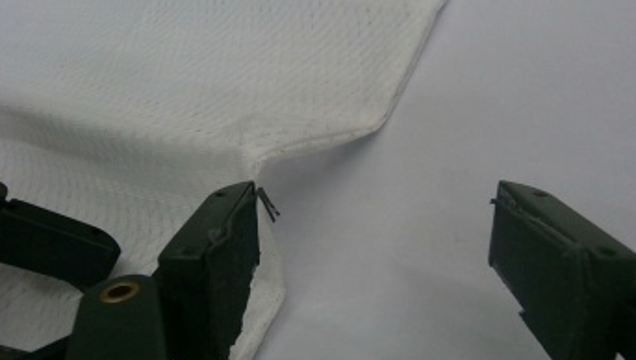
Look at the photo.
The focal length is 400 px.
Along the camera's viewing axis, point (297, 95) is 21 cm out.
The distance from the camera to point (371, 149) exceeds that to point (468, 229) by 3 cm.
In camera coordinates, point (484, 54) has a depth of 19 cm.
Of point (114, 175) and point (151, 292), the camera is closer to point (151, 292).
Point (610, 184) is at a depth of 14 cm.
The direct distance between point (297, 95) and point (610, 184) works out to 14 cm.
